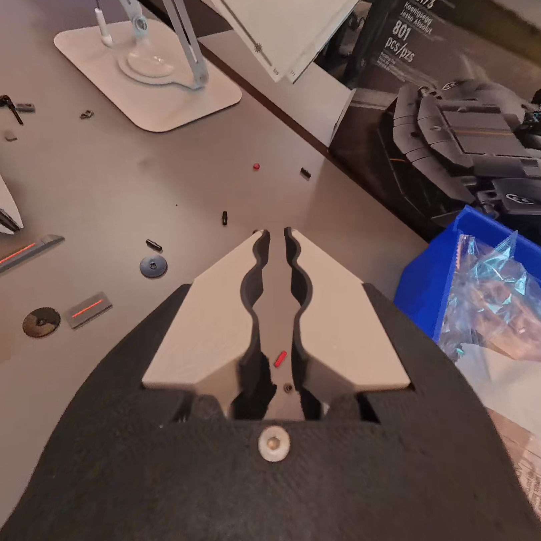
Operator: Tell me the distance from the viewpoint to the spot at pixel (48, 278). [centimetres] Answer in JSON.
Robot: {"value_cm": 23.9}
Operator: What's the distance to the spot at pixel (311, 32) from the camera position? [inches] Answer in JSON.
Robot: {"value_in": 8.2}
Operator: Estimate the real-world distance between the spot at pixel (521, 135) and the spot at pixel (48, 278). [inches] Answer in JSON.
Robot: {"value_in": 16.9}
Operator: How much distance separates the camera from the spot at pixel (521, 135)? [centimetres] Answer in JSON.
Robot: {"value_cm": 22.1}
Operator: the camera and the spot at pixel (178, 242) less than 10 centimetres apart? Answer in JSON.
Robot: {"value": false}
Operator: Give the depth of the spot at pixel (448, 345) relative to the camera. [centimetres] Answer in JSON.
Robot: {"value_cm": 18.9}
